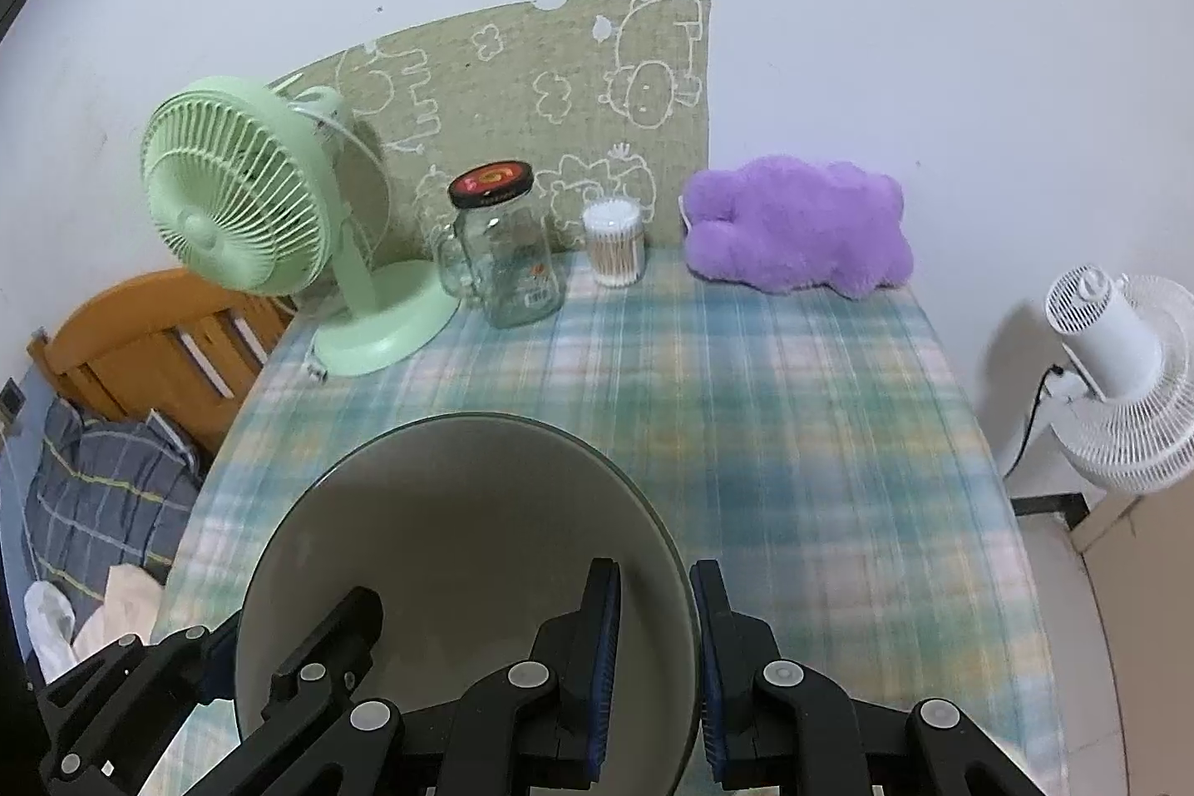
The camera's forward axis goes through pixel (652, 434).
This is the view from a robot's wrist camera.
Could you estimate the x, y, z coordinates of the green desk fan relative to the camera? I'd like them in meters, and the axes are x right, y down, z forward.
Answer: (-0.272, -0.165, 0.234)
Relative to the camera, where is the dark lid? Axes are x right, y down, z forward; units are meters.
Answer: (-0.122, -0.208, 0.354)
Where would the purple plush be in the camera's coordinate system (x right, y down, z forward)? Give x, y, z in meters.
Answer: (0.113, -0.198, 0.418)
